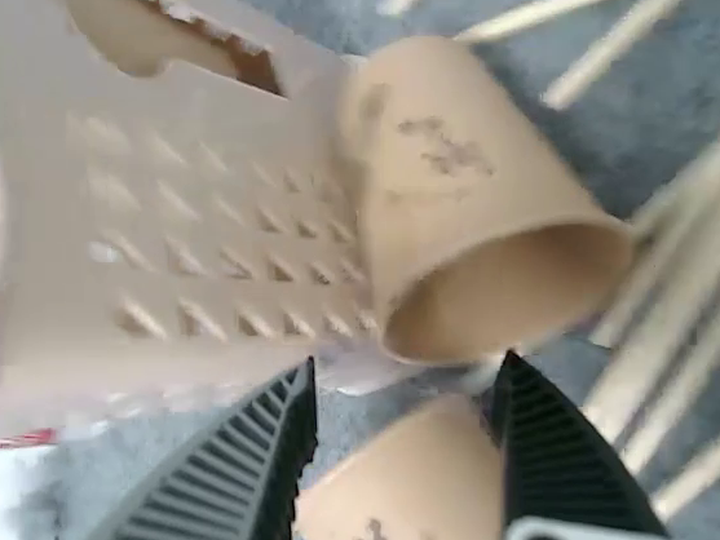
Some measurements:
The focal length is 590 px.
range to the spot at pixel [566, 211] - 14 cm
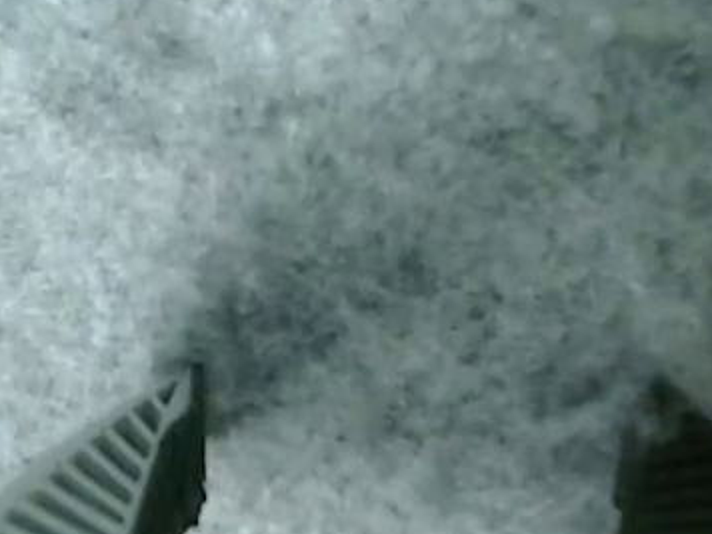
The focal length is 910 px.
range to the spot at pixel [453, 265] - 11 cm
